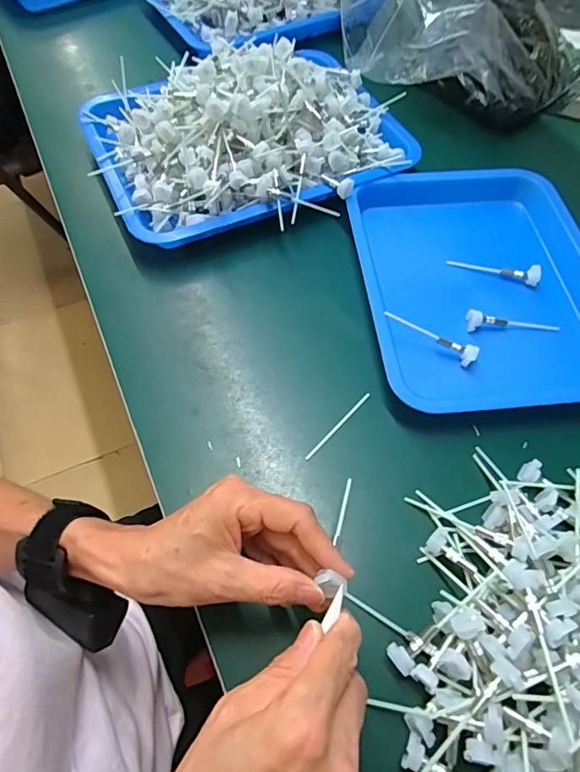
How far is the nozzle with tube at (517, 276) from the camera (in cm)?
46.5
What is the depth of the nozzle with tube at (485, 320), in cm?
43.0
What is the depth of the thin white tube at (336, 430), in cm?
38.4
